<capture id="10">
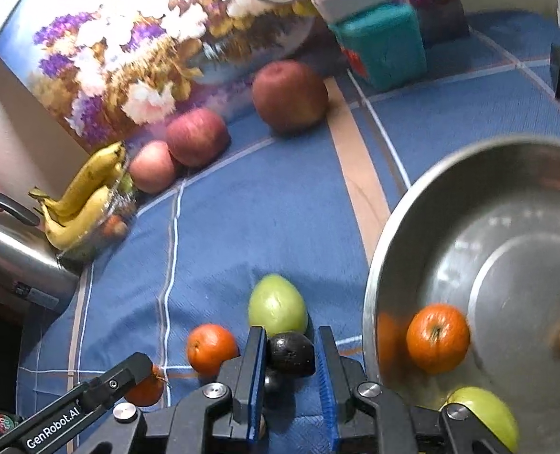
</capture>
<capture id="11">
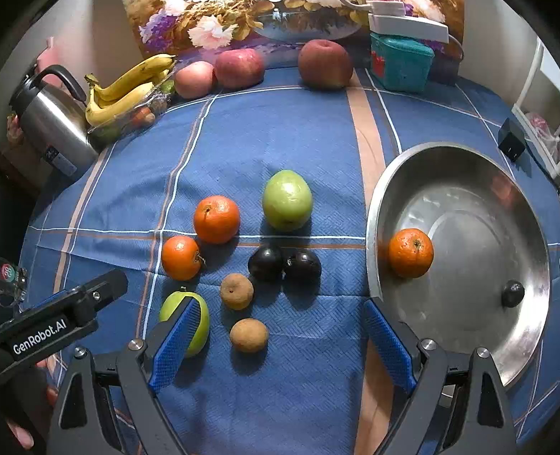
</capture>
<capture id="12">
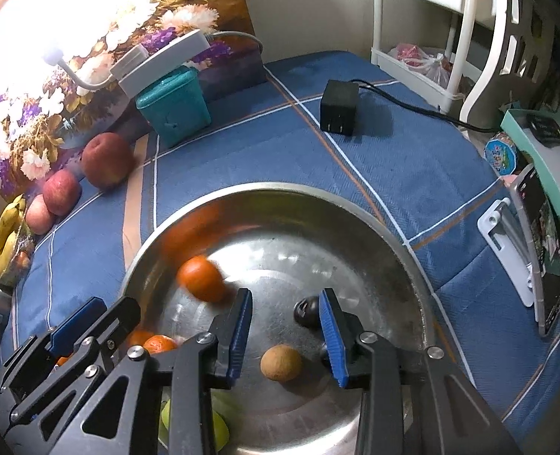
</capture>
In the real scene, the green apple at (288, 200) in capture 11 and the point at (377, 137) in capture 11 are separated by 13.2 centimetres, point to point.
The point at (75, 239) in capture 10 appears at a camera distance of 35.5 centimetres.
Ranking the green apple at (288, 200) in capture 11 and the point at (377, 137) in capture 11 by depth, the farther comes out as the point at (377, 137) in capture 11.
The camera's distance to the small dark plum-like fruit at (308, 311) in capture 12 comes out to 14.7 centimetres.
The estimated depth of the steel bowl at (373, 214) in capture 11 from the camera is 14.0 centimetres.
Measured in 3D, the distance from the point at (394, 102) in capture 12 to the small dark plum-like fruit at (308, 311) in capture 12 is 28.8 centimetres.
